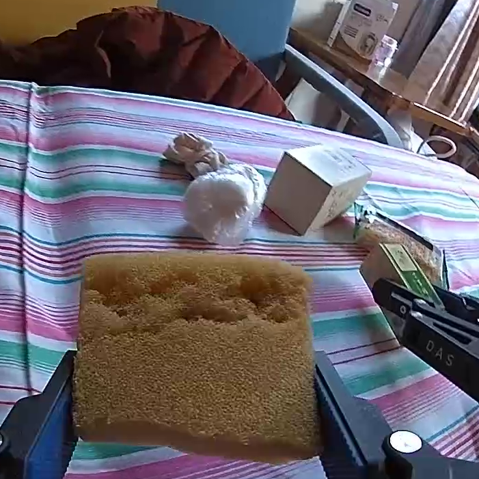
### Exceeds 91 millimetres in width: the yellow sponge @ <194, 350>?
no

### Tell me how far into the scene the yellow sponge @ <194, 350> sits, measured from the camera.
About 10.5 centimetres.

